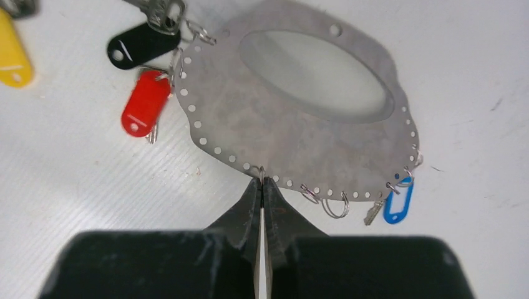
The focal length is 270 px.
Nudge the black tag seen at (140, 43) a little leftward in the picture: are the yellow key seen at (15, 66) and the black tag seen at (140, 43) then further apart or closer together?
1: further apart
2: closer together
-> 2
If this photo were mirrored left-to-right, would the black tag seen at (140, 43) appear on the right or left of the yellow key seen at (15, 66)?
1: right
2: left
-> 2
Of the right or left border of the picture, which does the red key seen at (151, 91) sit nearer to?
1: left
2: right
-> 1
